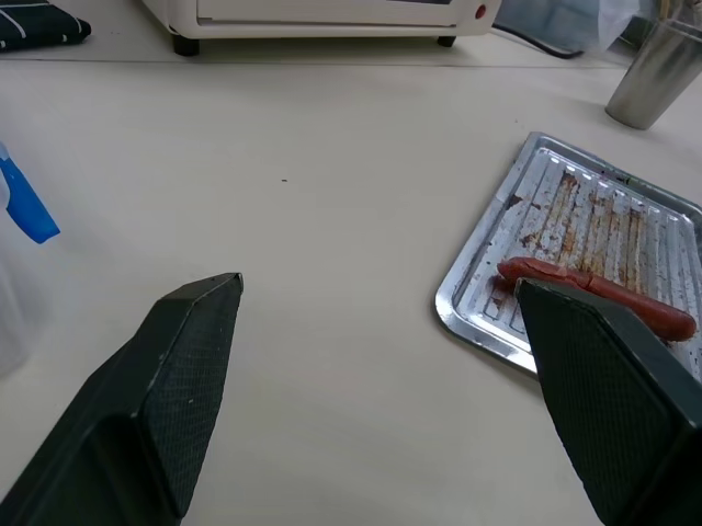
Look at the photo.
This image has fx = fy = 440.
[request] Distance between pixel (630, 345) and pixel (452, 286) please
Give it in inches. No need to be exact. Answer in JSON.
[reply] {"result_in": 6}
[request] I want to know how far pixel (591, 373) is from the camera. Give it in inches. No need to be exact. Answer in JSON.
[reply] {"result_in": 3}
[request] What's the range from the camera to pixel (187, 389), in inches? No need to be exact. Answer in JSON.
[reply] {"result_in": 3}
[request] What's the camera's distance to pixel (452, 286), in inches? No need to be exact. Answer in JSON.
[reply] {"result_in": 8}
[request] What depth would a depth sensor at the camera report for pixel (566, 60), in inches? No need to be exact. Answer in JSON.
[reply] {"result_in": 21}
